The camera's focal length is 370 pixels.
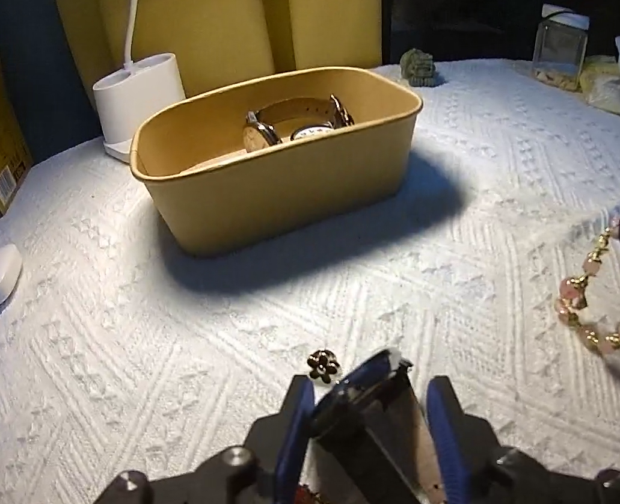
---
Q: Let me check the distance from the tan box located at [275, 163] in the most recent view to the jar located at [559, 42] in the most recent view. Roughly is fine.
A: 43 centimetres
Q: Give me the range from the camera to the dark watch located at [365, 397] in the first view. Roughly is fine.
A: 10 centimetres
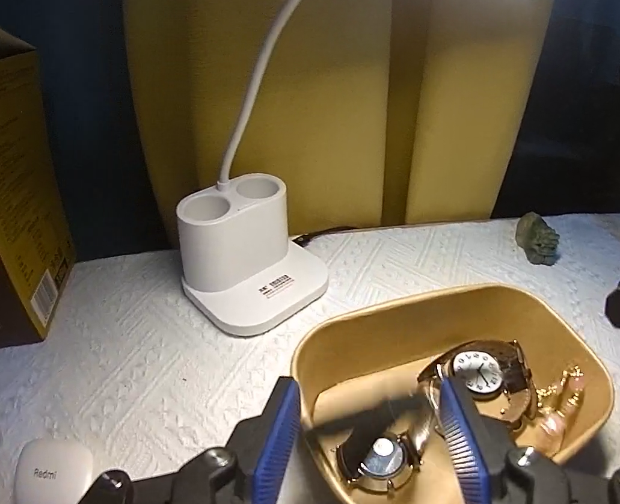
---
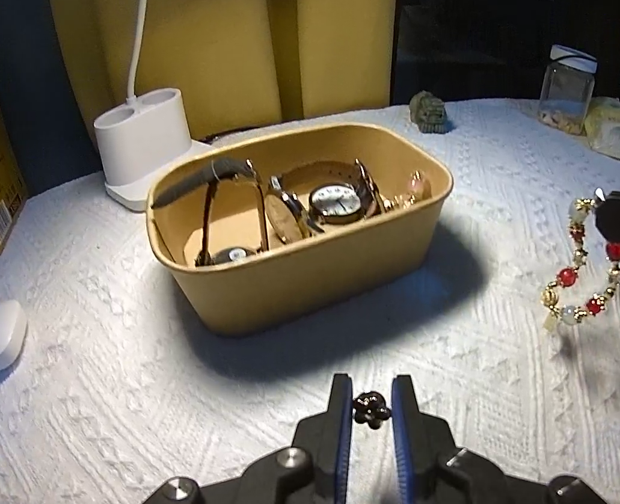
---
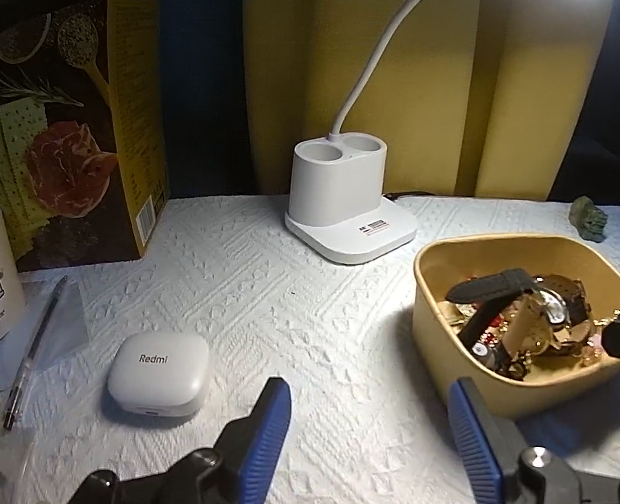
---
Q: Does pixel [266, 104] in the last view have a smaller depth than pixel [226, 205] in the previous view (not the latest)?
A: no
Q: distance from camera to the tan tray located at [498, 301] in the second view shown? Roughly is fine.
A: 22 centimetres
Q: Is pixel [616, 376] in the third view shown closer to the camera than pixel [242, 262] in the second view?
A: yes
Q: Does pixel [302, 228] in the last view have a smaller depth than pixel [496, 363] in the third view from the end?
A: no
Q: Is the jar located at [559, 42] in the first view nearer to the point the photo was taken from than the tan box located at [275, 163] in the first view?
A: no
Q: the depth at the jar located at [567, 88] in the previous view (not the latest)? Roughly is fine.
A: 36 centimetres
